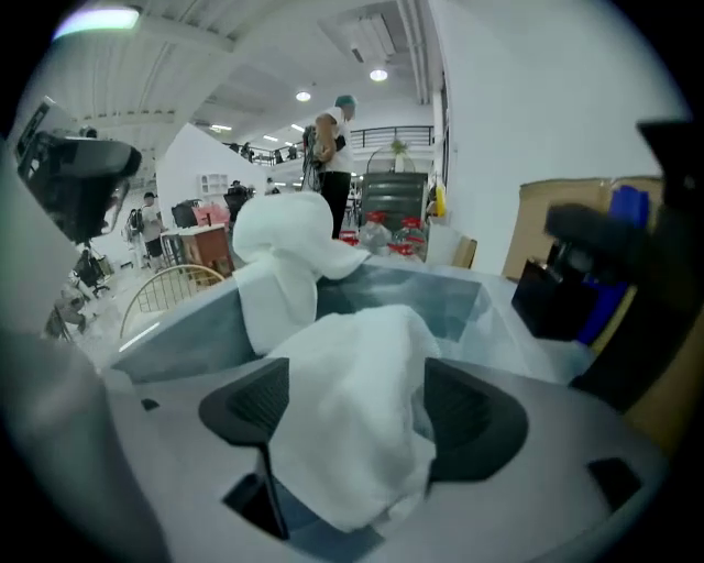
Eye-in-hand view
how far away is the spot at pixel (398, 293) from the camera in this shot
Measure in metres. around 0.293 metres
how far away is the spot at pixel (387, 212) from the camera in this shot
Measure in metres. around 1.205 metres
how far away is the spot at pixel (376, 183) from the camera in this shot
Measure in metres. around 1.150 metres
how far away is the spot at pixel (343, 164) from the camera in this shot
Measure in metres. around 1.263 metres
how far away is the spot at pixel (496, 315) from the camera in this shot
Measure in metres. around 0.173 metres
how far away is the spot at pixel (233, 357) from the camera in this shot
Measure in metres. around 0.222 metres
